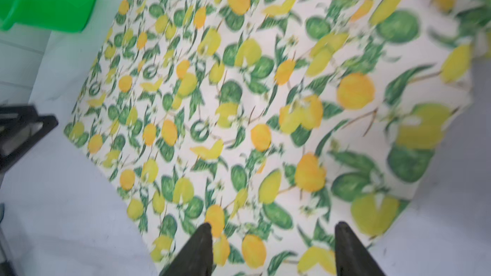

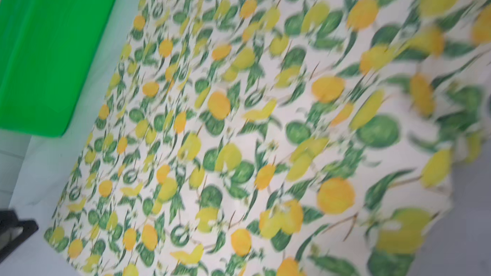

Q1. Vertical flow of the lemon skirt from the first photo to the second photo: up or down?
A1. down

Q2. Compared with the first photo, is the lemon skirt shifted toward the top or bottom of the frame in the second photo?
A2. bottom

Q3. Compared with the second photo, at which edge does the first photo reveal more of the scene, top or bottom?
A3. bottom

